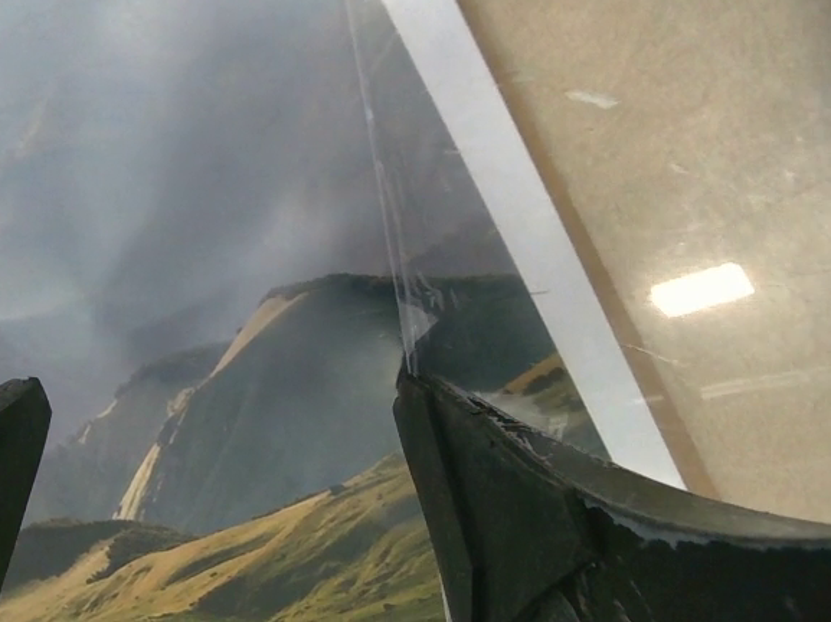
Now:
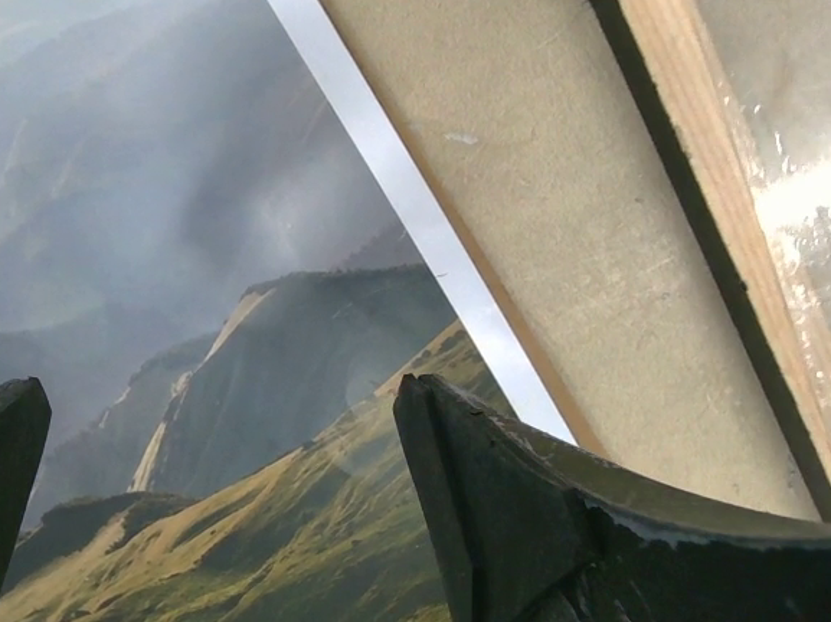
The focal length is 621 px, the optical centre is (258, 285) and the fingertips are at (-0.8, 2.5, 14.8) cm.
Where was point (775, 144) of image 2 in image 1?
out of view
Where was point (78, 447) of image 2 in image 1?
[54, 463]
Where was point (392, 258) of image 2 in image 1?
[472, 264]
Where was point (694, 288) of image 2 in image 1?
out of view
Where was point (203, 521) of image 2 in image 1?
[203, 561]
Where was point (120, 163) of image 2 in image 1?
[105, 114]
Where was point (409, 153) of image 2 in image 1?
[512, 117]
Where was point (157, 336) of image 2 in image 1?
[152, 341]
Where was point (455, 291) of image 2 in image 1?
[557, 315]
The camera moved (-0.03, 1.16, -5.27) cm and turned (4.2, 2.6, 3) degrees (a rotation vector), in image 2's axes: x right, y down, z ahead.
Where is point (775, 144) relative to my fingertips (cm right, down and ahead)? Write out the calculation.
In image 1: out of view, so can't triangulate
Estimated depth ≈ 16.6 cm
Right of the camera ≈ 14.0 cm
Down from the camera ≈ -3.8 cm
From the fingertips = (right, down, depth) − fingertips = (14.0, -3.8, 16.6) − (-0.8, 2.5, 14.8) = (14.8, -6.3, 1.8) cm
Is that point where the fingertips would close? no
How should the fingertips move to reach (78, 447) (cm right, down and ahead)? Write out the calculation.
In image 1: (54, 463)
Lens distortion: small
Corrected for the turn = (54, 463) rotated by (-4.2, -2.6, -3) degrees = (28, 528)
Shift in y = 528 − 447 = 81 px
Pixels from centre = 528 − 285 = 243 px
Depth = (focal length × move down − pixels from centre × move ahead) / shift = (621 × 1.16 − 243 × (-5.27)) / 81 = (720.36 − (-1280.61)) / 81 = 2000.97 / 81 = 24.7 cm
Right of the camera = (x − centre x) × depth / focal length = (78 − 258) × 24.7 / 621 = -7.2 cm
Down from the camera = (y − centre y) × depth / focal length = (447 − 285) × 24.7 / 621 = 6.4 cm
From the fingertips = (right, down, depth) − fingertips = (-7.2, 6.4, 24.7) − (-0.8, 2.5, 14.8) = (-6.4, 3.9, 9.9) cm
Is that point where the fingertips would close? no
